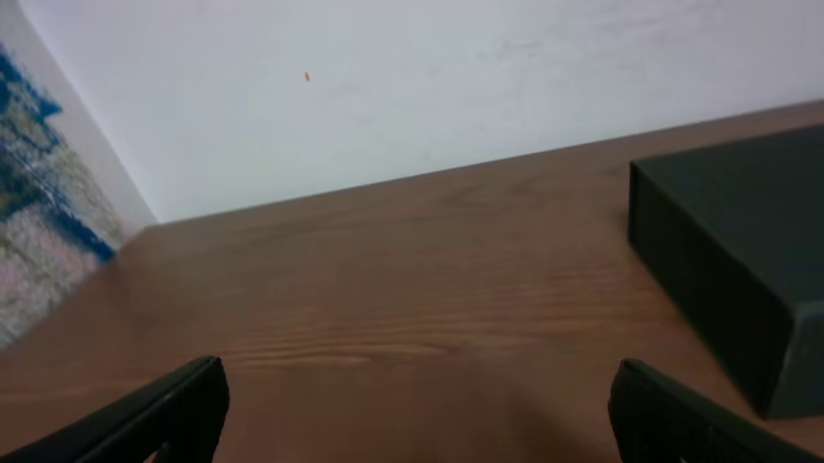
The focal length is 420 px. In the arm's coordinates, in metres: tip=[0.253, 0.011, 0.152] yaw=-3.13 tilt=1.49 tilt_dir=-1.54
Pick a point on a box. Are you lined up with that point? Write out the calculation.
Box: at (728, 198)
Where the gripper would land if lowered vertically: below the image
Error right in the image ~ 0.189 m
Error up in the image ~ 0.174 m
Image right, in the arm's axes = (cos(yaw), sin(yaw)) = (cos(-3.13), sin(-3.13)) = (-1.000, -0.012)
Image up, in the arm's axes = (-sin(yaw), cos(yaw)) = (0.012, -1.000)
Move = error right * image right + error up * image up = 0.189 * (-1.000, -0.012) + 0.174 * (0.012, -1.000) = (-0.187, -0.176) m
Goal = tip + move = (0.253, 0.011) + (-0.187, -0.176) = (0.066, -0.165) m
Distance to move = sqrt((-0.187)**2 + (-0.176)**2) = 0.257 m
Lined up (within 0.02 m)? 0.257 >= 0.02, so no
